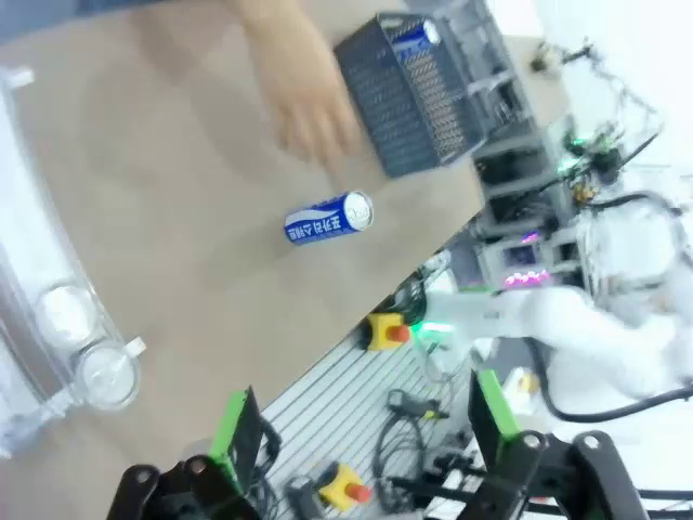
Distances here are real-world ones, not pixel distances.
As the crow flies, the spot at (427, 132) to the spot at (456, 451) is 82cm.
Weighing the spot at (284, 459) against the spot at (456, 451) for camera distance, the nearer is the spot at (284, 459).
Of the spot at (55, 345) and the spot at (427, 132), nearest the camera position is the spot at (55, 345).
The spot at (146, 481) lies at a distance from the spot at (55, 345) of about 20cm.
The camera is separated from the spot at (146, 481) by 10cm.
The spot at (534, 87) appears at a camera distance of 211cm.
